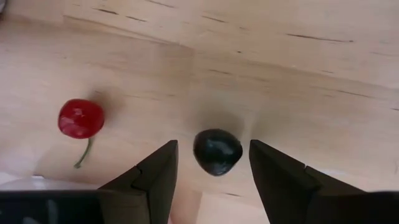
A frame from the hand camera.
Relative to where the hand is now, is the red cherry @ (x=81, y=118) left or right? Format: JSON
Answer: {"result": "left"}
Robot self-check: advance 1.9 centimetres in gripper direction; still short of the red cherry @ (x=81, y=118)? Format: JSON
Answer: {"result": false}
